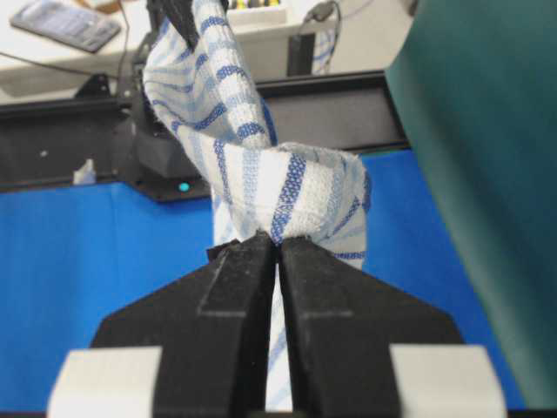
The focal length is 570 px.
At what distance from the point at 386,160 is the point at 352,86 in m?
0.149

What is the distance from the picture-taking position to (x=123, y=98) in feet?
2.601

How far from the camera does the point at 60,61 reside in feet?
3.010

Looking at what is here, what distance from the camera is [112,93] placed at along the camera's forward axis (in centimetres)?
86.3

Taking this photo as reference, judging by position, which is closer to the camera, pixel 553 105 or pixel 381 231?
pixel 553 105

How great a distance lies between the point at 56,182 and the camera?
0.734m

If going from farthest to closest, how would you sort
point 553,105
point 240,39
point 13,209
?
point 240,39, point 13,209, point 553,105

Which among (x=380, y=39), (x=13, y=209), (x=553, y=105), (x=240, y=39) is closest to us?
(x=553, y=105)

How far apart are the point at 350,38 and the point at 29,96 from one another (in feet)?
4.870

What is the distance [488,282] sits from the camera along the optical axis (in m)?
0.659

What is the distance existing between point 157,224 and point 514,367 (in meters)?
0.449

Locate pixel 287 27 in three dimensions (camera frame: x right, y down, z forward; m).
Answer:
(0.020, -0.335, 0.990)

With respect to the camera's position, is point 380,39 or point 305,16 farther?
point 380,39

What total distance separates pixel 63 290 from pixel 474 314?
48.5 cm

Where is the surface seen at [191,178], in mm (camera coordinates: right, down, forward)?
(-109, -50, 729)

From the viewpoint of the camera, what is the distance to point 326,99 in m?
0.849

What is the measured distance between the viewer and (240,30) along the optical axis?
0.976 meters

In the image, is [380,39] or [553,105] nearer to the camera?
[553,105]

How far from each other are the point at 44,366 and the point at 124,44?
0.558m

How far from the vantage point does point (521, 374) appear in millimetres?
609

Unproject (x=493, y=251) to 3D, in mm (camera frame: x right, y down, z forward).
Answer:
(253, 39, 654)

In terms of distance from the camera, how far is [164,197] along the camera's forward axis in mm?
715

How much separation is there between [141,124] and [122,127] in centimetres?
9.3
